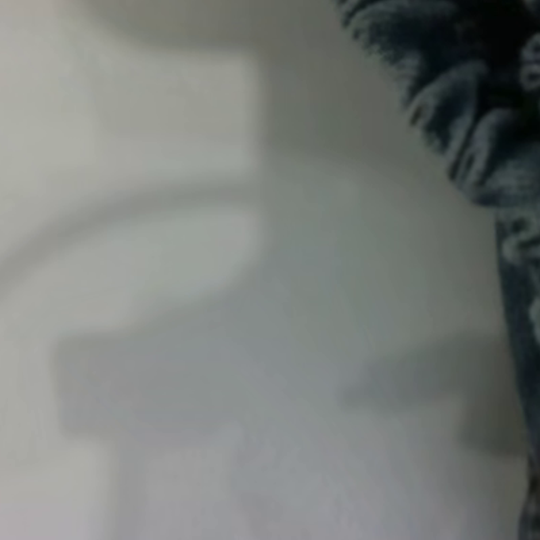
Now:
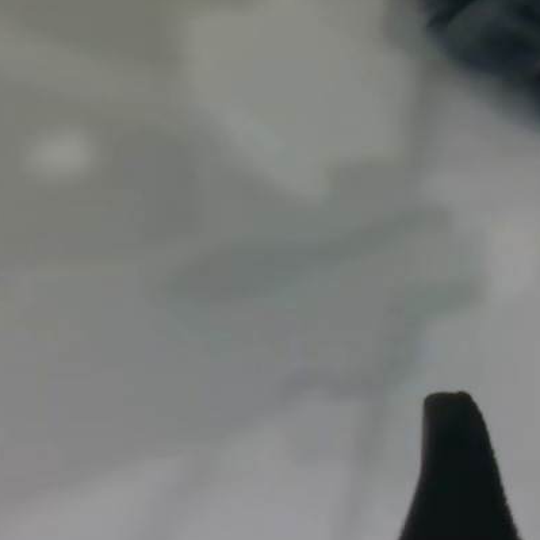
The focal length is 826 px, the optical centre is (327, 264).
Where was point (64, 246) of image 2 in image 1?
out of view
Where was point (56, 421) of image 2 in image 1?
out of view
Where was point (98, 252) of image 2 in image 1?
out of view
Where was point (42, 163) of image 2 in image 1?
out of view
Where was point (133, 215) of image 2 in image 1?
out of view
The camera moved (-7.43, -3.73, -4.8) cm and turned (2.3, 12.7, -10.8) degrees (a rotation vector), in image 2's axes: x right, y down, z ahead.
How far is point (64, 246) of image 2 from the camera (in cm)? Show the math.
Same point in image 1: out of view, so can't triangulate
Depth ≈ 15.5 cm
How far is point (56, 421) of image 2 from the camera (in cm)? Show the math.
Same point in image 1: out of view, so can't triangulate
Depth ≈ 16.0 cm
